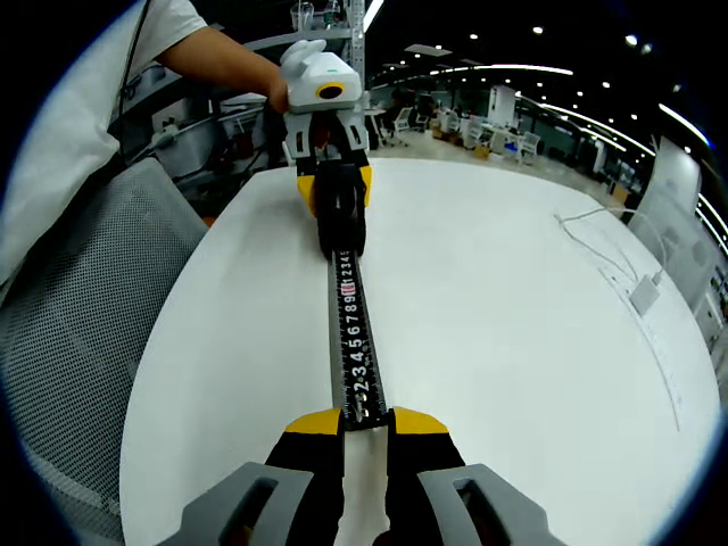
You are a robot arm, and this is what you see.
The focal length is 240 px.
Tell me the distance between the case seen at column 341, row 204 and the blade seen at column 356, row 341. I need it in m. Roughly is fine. 0.12
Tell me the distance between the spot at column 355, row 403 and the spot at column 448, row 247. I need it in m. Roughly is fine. 0.19
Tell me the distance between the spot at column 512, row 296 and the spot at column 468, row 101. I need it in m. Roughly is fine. 5.70
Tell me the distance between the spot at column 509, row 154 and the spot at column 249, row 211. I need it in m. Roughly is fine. 4.65
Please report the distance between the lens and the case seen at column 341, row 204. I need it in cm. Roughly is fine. 20
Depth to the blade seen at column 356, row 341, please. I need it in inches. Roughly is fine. 6
